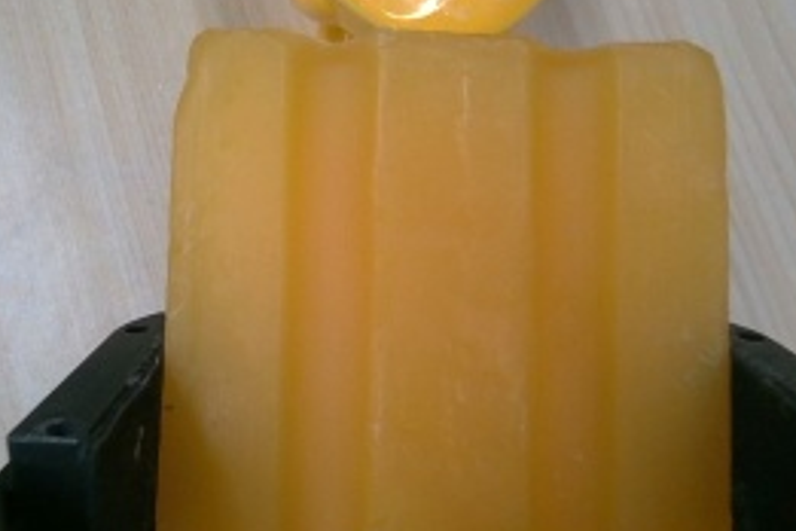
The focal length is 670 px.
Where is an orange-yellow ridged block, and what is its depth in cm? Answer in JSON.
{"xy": [443, 453], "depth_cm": 7.5}
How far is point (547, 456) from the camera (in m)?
0.076
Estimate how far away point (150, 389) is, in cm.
7.6
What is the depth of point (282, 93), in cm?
8.0
